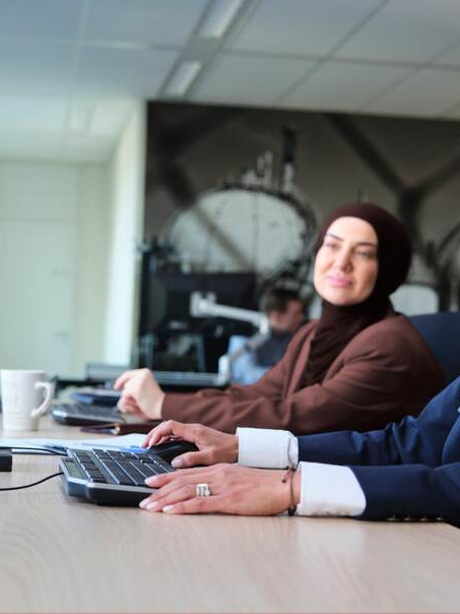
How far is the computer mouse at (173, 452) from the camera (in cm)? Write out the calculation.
Opposite edges: (148, 452), (198, 448)
True size ≈ 7.3 cm
Apparent size = sqrt((198 - 148)^2 + (452 - 448)^2) = 50 px
Focal length ≈ 930 px
Depth = focal length * true size / apparent size = 930 * 7.3 / 50 = 135.8 cm
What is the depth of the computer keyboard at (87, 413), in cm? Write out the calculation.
Opposite edges: (50, 413), (124, 416)
True size ≈ 16.3 cm
Apparent size = sqrt((124 - 50)^2 + (416 - 413)^2) = 74 px
Depth = focal length * true size / apparent size = 930 * 16.3 / 74 = 204.9 cm
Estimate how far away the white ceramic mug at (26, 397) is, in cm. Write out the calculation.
Opposite edges: (26, 369), (26, 432)
True size ≈ 12.2 cm
Apparent size = 432 - 369 = 63 px
Depth = focal length * true size / apparent size = 930 * 12.2 / 63 = 180.1 cm
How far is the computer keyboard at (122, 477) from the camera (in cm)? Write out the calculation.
Opposite edges: (59, 463), (171, 470)
True size ≈ 13.1 cm
Apparent size = sqrt((171 - 59)^2 + (470 - 463)^2) = 112 px
Depth = focal length * true size / apparent size = 930 * 13.1 / 112 = 108.8 cm
